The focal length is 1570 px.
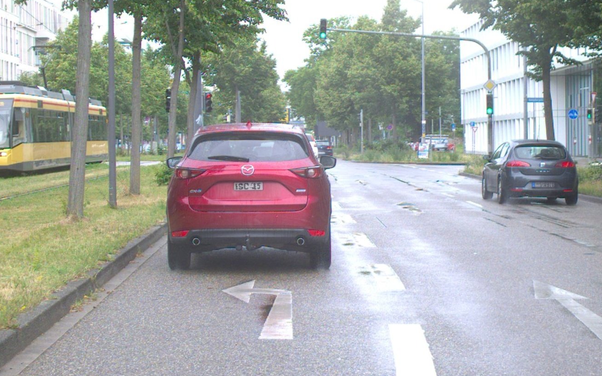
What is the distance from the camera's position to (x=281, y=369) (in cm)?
1055

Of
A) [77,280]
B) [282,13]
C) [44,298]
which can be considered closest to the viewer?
[44,298]

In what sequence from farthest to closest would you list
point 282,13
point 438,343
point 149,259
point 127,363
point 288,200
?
point 282,13 > point 149,259 > point 288,200 > point 438,343 > point 127,363

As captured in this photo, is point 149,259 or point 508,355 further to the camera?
point 149,259

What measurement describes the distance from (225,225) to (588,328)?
4.99m

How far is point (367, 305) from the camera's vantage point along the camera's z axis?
14.3 m

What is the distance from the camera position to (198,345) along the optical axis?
11553 millimetres

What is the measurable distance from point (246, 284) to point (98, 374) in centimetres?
612

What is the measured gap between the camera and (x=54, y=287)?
45.7 ft

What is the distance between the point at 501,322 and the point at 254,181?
430 cm

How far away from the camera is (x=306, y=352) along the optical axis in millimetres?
11275

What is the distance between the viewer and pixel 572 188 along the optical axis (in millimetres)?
33912

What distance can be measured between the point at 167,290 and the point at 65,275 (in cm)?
130

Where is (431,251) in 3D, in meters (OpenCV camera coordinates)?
(1.71, 0.82, 20.56)

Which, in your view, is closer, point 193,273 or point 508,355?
point 508,355

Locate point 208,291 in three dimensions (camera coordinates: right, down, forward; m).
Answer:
(-0.91, 1.01, 15.47)

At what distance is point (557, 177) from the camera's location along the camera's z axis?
3391 cm

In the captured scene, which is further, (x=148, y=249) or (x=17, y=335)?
(x=148, y=249)

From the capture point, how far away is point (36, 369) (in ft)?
34.3

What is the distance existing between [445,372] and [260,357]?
1.35 metres

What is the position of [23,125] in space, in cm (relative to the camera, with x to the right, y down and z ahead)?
(-1000, -224, 5667)

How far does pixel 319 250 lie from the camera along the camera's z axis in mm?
17111

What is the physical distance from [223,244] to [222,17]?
36079 mm
